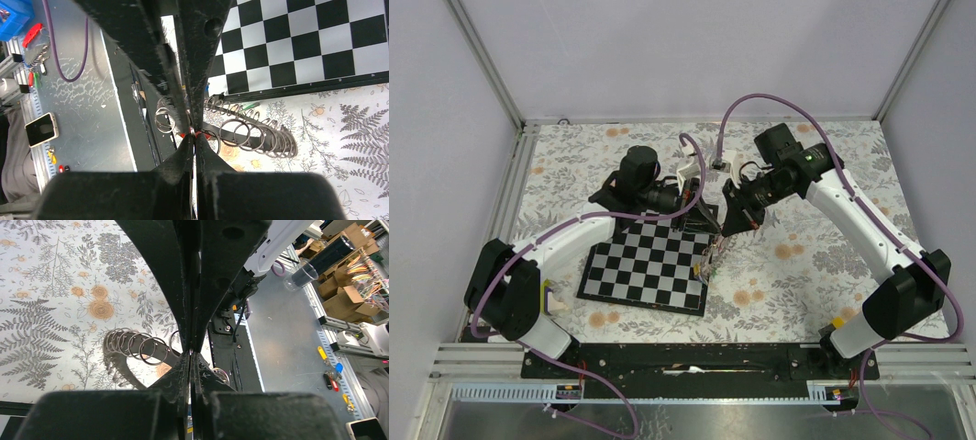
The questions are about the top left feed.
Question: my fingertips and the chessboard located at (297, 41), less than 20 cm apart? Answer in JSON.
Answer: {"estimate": false}

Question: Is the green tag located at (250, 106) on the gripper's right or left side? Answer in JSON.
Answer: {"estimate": "right"}

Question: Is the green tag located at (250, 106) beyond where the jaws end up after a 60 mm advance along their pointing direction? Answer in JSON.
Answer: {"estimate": true}

